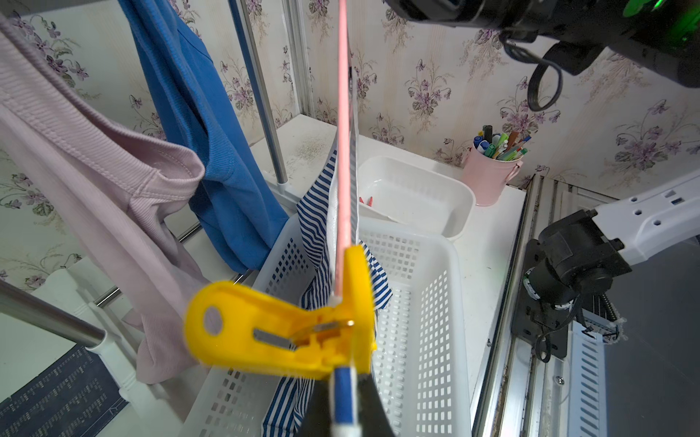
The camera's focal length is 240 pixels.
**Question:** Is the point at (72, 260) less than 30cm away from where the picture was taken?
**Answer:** No

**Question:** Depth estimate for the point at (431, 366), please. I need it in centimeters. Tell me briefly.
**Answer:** The distance between the lens and the point at (431, 366) is 31cm.

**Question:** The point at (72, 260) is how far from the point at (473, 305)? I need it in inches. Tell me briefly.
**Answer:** The vector from the point at (473, 305) to the point at (72, 260) has a length of 31in.

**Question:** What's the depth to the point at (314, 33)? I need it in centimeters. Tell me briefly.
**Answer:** Relative to the camera, the point at (314, 33) sits at a depth of 72cm.

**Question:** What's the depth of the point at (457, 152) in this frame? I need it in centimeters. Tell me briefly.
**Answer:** The point at (457, 152) appears at a camera distance of 70cm.

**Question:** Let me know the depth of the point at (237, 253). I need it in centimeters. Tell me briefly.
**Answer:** The point at (237, 253) has a depth from the camera of 36cm.

